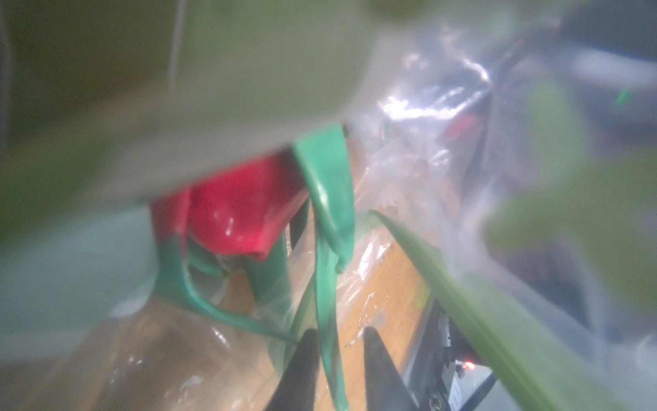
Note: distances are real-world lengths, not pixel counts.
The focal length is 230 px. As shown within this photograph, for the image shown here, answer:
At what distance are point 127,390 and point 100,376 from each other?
1.2 centimetres

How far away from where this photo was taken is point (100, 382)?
90mm

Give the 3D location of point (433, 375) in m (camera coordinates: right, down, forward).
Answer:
(0.108, 0.173, 0.254)

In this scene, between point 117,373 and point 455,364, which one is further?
point 455,364

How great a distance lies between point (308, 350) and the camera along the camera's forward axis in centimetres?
7.5

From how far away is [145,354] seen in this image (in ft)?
0.33

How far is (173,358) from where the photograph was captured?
108mm

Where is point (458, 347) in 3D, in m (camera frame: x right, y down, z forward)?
(0.152, 0.163, 0.286)

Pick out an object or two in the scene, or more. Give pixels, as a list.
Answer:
- dragon fruit (234, 213)

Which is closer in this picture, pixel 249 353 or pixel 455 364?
pixel 249 353

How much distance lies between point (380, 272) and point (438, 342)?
12.5 cm

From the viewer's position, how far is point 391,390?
0.06m

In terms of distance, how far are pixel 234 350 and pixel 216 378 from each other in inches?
0.52

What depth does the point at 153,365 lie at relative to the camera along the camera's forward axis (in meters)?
0.10

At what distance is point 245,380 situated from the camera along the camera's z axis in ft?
0.42

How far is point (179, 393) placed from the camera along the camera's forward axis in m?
0.11

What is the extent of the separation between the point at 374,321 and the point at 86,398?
191 mm
